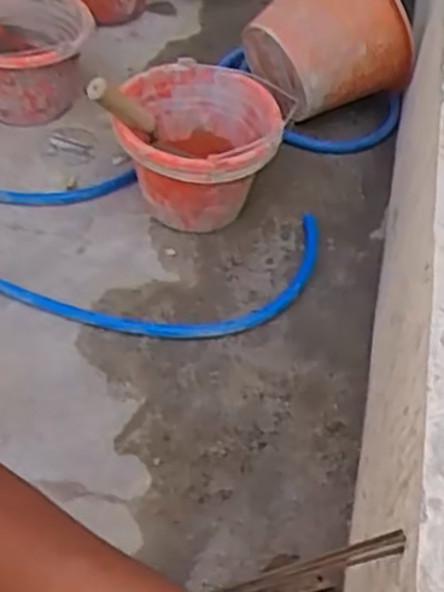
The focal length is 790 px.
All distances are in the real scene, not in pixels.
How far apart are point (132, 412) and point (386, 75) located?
73.9cm

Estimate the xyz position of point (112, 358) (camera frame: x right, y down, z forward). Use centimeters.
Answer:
(-14.6, 8.5, 109.0)

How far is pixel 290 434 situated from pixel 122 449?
0.701 feet

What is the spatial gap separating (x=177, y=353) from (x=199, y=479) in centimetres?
18.7

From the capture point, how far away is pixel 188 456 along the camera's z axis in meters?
1.002

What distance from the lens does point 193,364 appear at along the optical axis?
1088mm

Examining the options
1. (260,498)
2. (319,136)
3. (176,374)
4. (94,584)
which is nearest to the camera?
(94,584)

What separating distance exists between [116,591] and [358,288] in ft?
2.775

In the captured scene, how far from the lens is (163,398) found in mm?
1048

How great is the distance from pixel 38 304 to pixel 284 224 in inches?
15.23

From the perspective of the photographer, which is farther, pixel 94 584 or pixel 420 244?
pixel 420 244

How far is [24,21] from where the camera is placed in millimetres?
1405

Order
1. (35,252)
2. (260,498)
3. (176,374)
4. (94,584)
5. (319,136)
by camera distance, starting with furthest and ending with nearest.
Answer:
(319,136) → (35,252) → (176,374) → (260,498) → (94,584)

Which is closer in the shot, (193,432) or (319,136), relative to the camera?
(193,432)

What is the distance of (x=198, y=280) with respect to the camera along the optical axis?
1.183 m

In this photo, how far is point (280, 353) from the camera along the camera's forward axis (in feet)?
3.635

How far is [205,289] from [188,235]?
10.7cm

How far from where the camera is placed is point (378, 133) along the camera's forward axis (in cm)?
138.3

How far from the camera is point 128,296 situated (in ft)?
3.806

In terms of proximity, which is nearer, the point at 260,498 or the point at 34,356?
the point at 260,498

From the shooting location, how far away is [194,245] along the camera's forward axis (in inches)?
48.28

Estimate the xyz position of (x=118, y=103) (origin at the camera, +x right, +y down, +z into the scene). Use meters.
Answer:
(-0.138, -0.263, 1.102)

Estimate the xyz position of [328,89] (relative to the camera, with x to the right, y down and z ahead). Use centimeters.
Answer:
(18.5, -35.4, 135.4)
